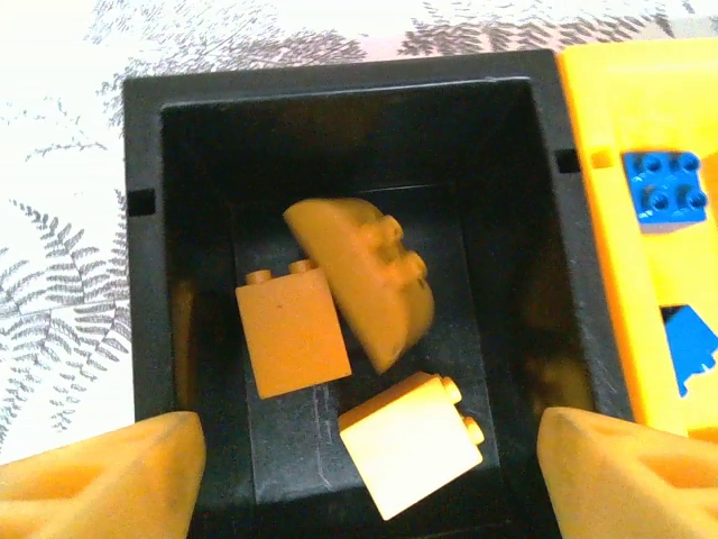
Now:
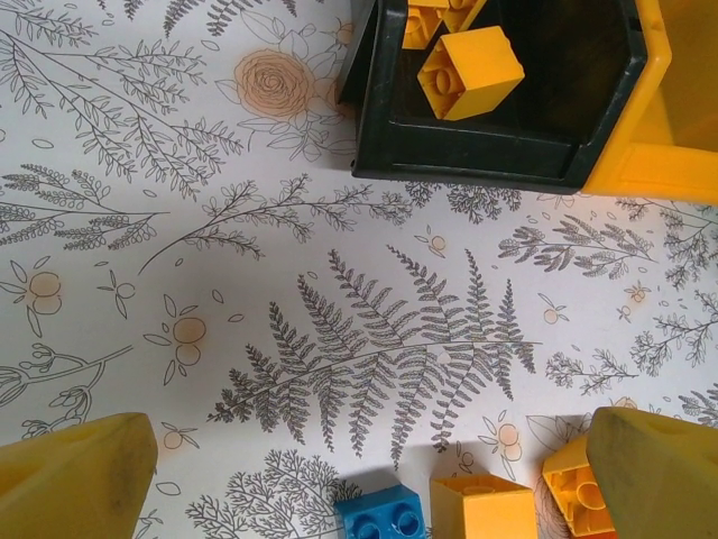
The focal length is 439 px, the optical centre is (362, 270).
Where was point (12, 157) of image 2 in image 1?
out of view
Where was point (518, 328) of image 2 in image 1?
out of view
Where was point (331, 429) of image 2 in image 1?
out of view
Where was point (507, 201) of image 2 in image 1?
out of view
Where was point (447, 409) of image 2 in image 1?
out of view
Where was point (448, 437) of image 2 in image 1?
out of view
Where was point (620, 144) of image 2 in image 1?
out of view
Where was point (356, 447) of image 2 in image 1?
out of view
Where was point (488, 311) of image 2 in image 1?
out of view
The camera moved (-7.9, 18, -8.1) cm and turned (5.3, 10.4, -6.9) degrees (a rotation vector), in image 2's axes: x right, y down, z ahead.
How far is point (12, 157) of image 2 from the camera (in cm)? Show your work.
Same point in image 1: out of view, so can't triangulate
Depth by eye ≈ 18.0 cm
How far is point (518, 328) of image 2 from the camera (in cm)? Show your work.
Same point in image 1: out of view, so can't triangulate
Depth by eye ≈ 22.6 cm
